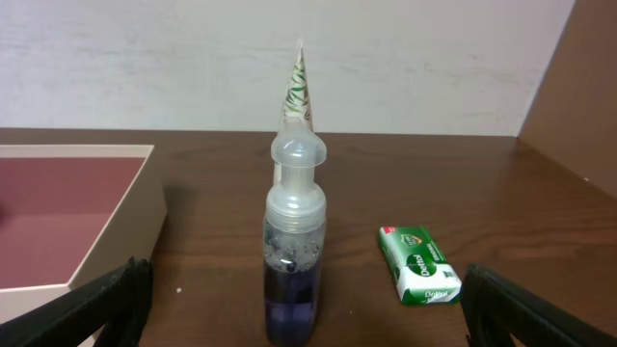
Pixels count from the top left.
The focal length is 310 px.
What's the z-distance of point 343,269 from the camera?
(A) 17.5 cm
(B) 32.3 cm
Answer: B
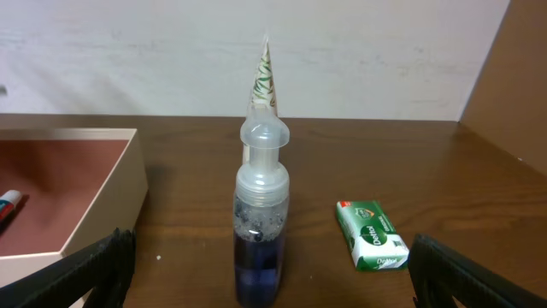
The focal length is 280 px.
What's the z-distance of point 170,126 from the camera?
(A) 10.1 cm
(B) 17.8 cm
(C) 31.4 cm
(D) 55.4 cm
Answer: D
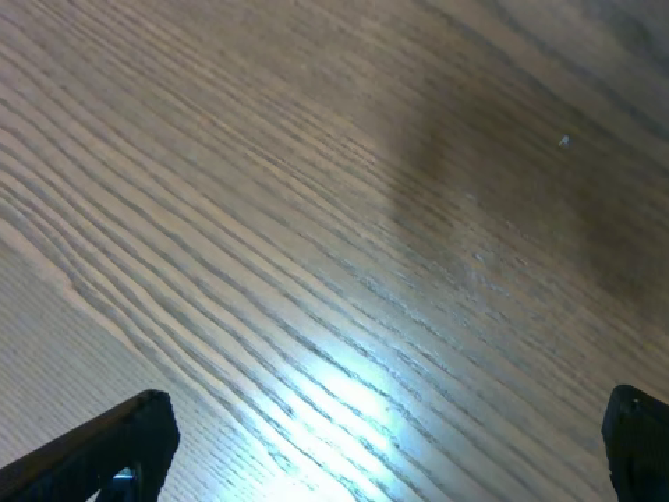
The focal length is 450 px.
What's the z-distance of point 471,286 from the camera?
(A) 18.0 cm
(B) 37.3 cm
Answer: A
